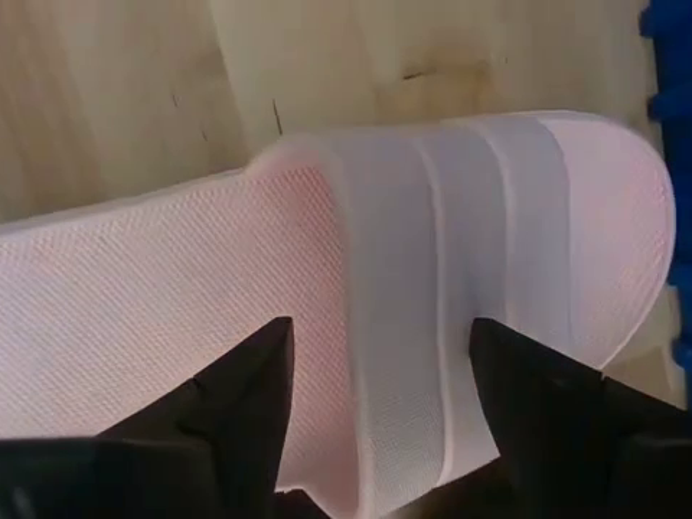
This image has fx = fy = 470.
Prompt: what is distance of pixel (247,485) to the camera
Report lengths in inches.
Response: 2.7 inches

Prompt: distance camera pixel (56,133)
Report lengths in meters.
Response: 0.123 meters

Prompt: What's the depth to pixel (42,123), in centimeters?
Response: 12.2 centimeters

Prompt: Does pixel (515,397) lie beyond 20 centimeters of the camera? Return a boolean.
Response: false

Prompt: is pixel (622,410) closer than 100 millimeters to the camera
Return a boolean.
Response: true

